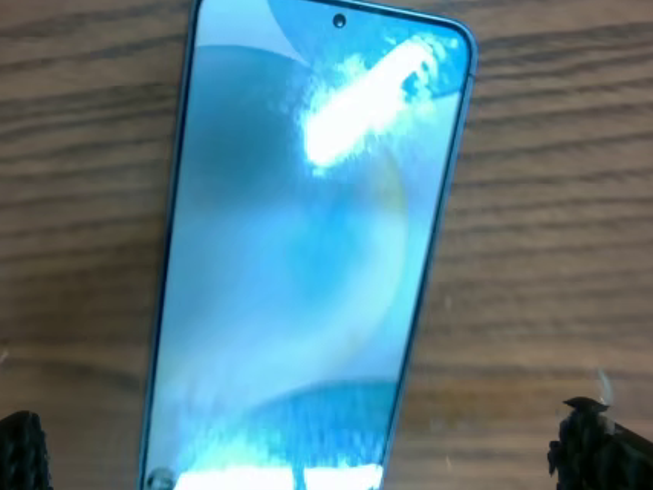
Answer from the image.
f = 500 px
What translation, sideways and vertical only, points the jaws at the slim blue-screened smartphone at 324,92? 0.011 m right, 0.055 m up
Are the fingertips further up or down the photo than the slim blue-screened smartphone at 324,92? down
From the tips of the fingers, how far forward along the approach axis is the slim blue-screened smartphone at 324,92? 0.066 m
